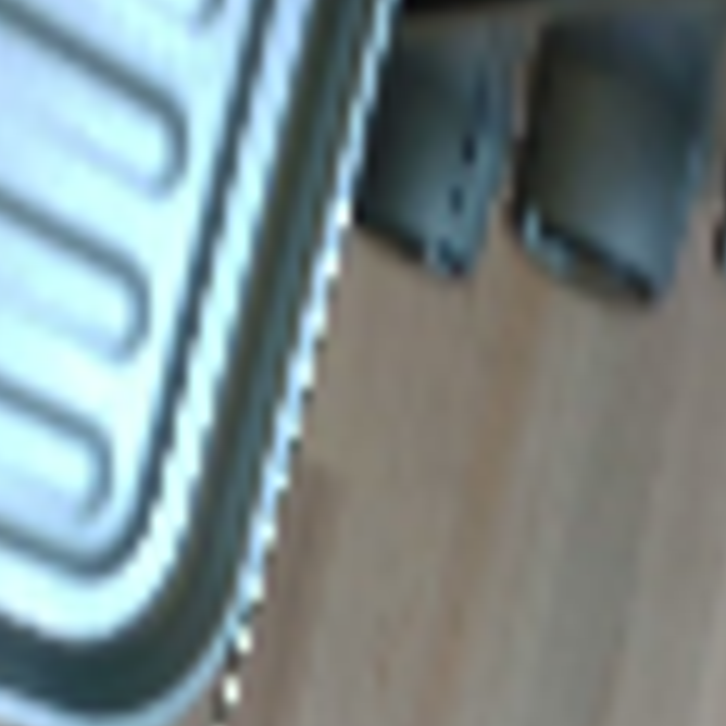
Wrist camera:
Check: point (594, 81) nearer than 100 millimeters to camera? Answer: no
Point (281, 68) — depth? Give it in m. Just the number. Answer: 0.275
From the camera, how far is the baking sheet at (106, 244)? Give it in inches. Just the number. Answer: 10.4
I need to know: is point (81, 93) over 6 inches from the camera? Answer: yes
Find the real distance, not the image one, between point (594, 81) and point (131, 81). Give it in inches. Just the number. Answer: 3.1
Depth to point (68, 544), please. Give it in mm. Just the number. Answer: 266
